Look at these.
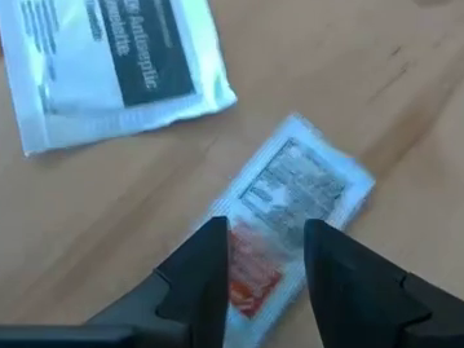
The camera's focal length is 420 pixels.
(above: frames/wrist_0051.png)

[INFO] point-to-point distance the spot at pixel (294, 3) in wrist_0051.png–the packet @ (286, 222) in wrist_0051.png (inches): 3.0
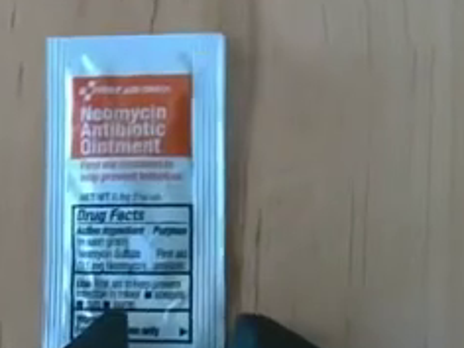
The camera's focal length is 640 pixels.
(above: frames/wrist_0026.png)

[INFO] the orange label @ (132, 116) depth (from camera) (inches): 4.4
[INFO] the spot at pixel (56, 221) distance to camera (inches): 4.3
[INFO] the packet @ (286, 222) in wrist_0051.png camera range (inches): 4.9
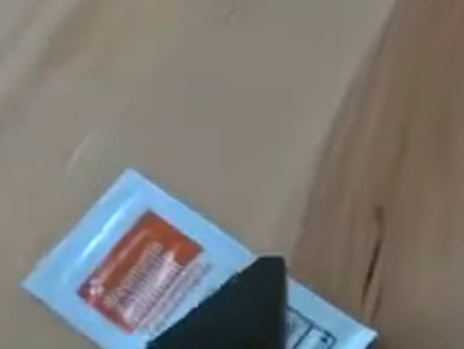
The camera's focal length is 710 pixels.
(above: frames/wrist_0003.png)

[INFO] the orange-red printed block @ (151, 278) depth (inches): 5.8
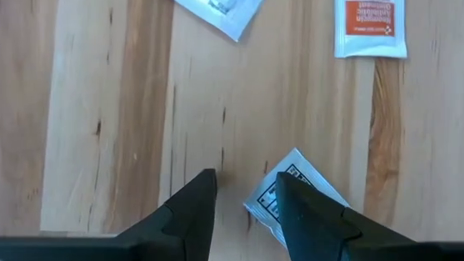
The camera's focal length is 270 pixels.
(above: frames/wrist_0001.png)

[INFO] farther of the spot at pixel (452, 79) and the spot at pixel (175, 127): spot at pixel (452, 79)
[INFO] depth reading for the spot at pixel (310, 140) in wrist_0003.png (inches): 6.3
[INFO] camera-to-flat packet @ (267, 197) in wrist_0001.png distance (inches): 4.6
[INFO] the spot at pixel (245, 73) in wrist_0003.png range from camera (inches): 6.7
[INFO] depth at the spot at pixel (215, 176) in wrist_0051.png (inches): 4.9
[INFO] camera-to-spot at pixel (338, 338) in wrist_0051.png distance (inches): 3.3
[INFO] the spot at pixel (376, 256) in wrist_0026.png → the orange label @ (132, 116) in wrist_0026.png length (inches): 1.9
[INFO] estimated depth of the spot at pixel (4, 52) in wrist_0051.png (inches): 4.6
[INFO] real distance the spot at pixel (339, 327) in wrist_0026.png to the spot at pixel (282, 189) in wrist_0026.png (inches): 1.0
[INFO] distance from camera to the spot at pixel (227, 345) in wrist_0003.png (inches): 3.0
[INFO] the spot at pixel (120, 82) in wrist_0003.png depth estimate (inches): 6.8
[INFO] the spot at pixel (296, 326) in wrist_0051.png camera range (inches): 4.6
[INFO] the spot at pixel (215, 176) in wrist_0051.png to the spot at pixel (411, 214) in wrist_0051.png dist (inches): 2.6
